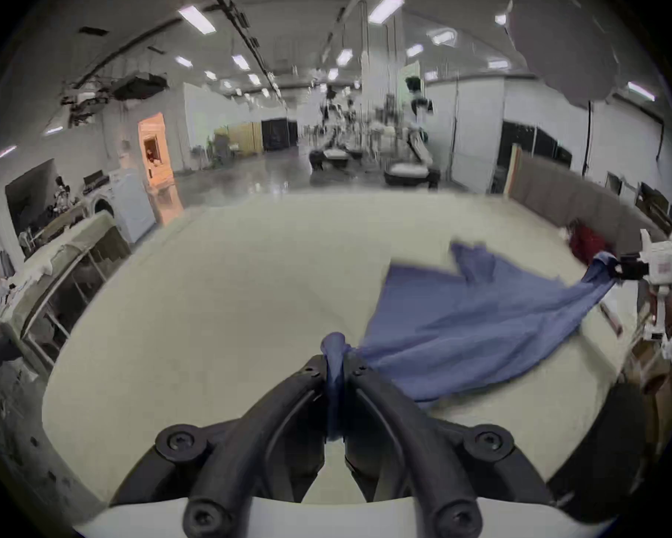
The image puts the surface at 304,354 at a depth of 29.4 cm.
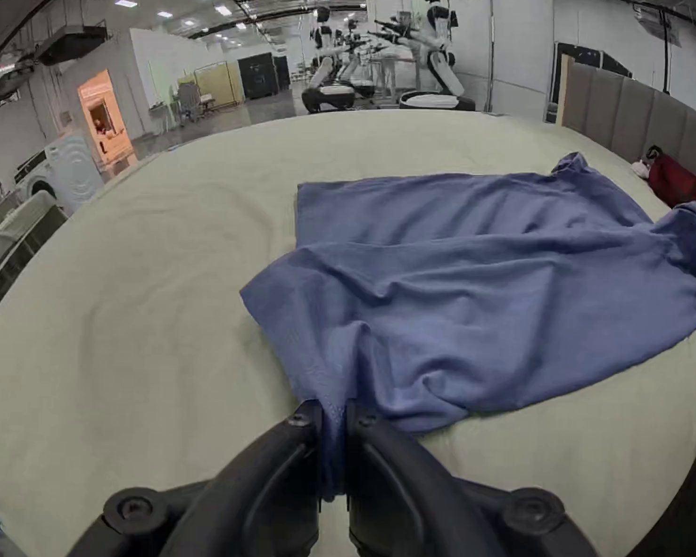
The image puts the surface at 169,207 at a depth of 37.1 cm.
